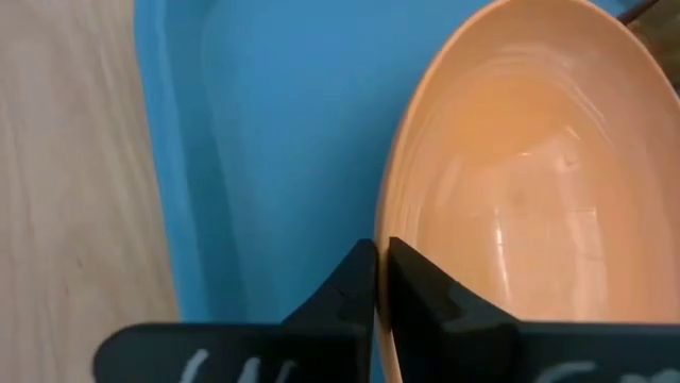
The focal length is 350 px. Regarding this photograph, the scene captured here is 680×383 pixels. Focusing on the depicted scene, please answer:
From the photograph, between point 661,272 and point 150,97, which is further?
point 661,272

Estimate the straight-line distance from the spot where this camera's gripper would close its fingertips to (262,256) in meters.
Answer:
0.05

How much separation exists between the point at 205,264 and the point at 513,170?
13.6 centimetres

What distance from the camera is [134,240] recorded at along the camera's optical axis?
12.7cm

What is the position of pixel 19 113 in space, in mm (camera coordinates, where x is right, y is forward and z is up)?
(-114, 121, 28)

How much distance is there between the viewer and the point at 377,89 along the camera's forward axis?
0.17 meters

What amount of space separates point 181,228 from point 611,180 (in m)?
0.19

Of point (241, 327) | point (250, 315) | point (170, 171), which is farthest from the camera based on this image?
point (250, 315)

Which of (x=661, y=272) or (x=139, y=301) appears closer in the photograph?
(x=139, y=301)

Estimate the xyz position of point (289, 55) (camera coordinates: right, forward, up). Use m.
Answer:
(-0.023, 0.155, 0.062)

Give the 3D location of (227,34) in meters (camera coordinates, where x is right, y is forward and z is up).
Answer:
(-0.048, 0.147, 0.068)

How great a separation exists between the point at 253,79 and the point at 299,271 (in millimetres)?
84

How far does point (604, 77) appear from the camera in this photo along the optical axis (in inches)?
6.20

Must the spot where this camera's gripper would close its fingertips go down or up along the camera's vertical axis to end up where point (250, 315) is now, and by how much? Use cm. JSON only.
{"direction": "down", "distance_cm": 3.0}

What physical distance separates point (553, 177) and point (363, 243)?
0.11 m

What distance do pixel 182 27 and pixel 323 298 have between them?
11.9cm

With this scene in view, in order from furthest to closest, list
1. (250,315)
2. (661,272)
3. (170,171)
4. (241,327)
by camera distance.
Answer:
(661,272)
(250,315)
(170,171)
(241,327)

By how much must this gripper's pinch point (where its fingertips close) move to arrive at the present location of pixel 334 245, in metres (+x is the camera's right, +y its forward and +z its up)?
(-0.013, 0.041, -0.004)

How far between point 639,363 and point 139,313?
0.14 meters

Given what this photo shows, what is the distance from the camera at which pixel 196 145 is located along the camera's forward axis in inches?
4.89

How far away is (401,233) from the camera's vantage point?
0.12 metres

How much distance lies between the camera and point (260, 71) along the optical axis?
149mm

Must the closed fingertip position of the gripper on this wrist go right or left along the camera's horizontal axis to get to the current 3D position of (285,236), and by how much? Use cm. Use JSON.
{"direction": "left", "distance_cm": 3.4}

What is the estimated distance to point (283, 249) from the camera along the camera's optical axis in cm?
14.3

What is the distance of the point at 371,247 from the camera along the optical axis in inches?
3.82

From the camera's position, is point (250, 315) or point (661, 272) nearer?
point (250, 315)

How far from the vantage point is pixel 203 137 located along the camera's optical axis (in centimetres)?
13.1
